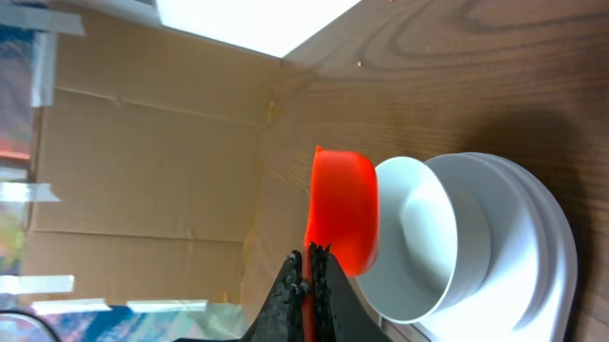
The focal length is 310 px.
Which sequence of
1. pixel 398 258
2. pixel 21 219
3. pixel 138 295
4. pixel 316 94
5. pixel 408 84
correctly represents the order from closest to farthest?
pixel 398 258 < pixel 408 84 < pixel 316 94 < pixel 21 219 < pixel 138 295

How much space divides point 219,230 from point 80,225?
38.2cm

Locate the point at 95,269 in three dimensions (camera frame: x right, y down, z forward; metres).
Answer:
(-0.596, 0.290, 0.886)

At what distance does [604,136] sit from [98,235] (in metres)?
1.053

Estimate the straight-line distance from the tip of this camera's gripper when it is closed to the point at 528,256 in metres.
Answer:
0.162

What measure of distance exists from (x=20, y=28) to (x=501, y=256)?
1.082 metres

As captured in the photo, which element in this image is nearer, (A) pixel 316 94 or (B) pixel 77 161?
(A) pixel 316 94

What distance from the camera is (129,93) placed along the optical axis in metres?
0.854

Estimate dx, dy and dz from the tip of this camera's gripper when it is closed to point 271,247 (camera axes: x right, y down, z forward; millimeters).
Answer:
(-74, 160, 675)

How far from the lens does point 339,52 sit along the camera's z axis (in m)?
0.565

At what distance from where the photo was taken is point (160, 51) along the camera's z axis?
86.3 centimetres

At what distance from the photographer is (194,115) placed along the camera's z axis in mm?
914

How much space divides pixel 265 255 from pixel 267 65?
0.571m

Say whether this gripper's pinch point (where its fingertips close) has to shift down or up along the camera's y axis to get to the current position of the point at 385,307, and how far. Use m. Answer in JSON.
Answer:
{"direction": "down", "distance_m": 0.070}

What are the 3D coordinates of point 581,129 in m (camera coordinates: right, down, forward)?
(0.182, -0.026, 0.199)

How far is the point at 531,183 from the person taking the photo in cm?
20.1

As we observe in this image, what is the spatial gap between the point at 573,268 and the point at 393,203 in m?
0.126

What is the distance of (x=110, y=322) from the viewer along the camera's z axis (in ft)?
3.004

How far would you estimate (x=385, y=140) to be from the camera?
1.297 feet

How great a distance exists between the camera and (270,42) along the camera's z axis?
0.835m

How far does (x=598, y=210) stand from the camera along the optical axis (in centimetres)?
18.6

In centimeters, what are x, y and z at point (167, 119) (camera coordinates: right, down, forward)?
(-38.7, -14.6, 89.3)

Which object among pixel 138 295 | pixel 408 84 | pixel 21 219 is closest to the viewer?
pixel 408 84

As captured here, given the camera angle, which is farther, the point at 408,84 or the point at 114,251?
the point at 114,251

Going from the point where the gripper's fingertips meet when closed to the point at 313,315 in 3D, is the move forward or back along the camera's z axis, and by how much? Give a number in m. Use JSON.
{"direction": "back", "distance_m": 0.030}

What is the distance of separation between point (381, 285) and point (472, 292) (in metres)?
0.072
